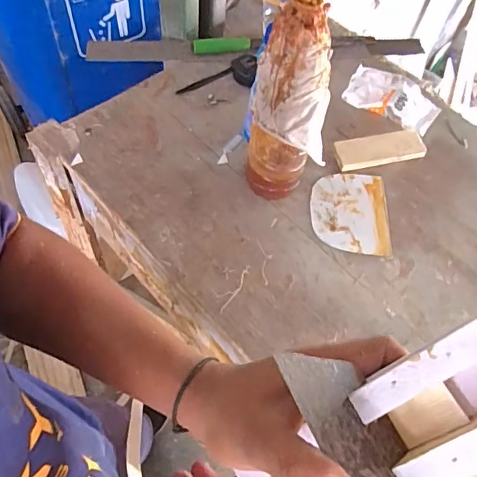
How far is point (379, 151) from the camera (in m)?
0.794
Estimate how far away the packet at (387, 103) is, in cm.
84.3
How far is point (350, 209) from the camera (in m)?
0.741
